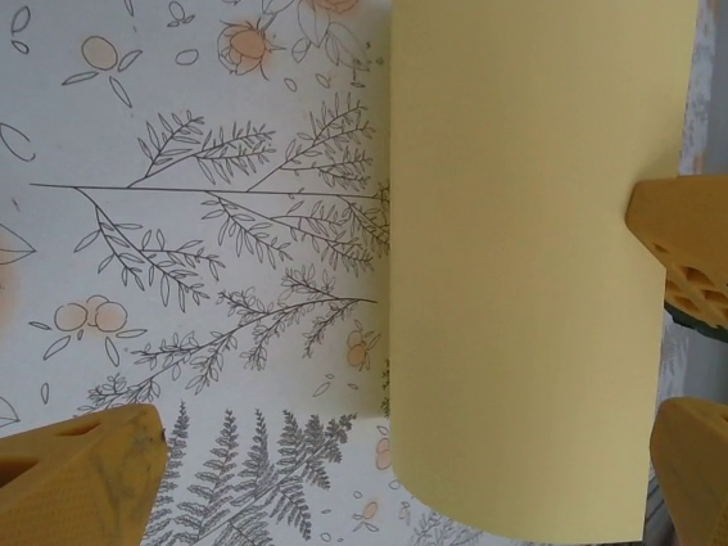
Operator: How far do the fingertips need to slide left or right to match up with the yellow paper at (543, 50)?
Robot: Right by 1.6 inches
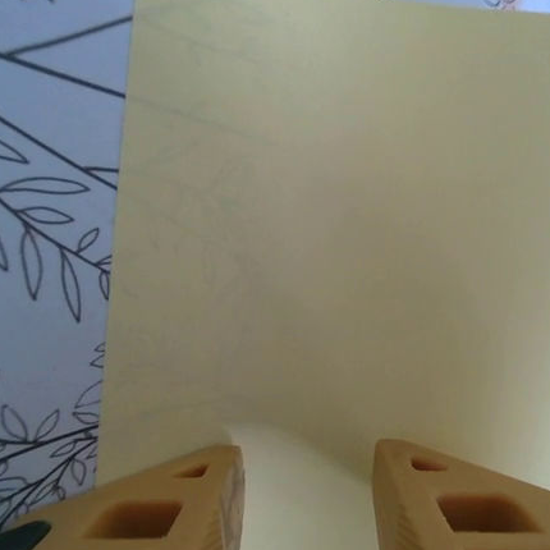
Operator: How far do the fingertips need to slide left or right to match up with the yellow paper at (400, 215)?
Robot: Right by 0.7 inches
